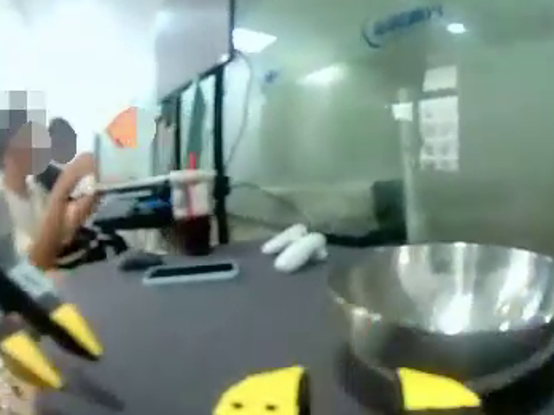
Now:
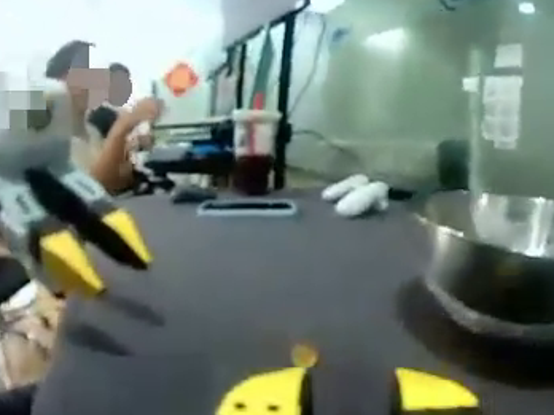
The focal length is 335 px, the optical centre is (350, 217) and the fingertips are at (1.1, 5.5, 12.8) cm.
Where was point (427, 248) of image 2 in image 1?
[347, 322]
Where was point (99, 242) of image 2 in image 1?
[52, 334]
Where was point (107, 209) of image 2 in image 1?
[54, 304]
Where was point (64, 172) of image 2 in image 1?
[11, 266]
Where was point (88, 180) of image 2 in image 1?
[33, 272]
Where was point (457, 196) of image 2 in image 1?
[378, 255]
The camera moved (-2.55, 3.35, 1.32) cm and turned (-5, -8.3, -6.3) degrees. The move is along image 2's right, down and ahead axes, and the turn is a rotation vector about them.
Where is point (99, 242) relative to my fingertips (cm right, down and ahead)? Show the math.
Same point in image 1: (52, 334)
Lens distortion: too large to triangulate
Depth by eye ≈ 18.8 cm
Right of the camera ≈ -17.7 cm
Down from the camera ≈ 1.7 cm
Offset = (right, down, depth) − fingertips = (-17.7, 1.7, 18.8) − (1.1, 5.5, 12.8) = (-18.8, -3.8, 6.0) cm
Would closing now pinch that exact spot? no
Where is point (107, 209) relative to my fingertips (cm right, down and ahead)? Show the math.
Same point in image 1: (54, 304)
Lens distortion: too large to triangulate
Depth by eye ≈ 18.9 cm
Right of the camera ≈ -16.9 cm
Down from the camera ≈ -0.6 cm
Offset = (right, down, depth) − fingertips = (-16.9, -0.6, 18.9) − (1.1, 5.5, 12.8) = (-18.0, -6.1, 6.1) cm
Would closing now pinch that exact spot? no
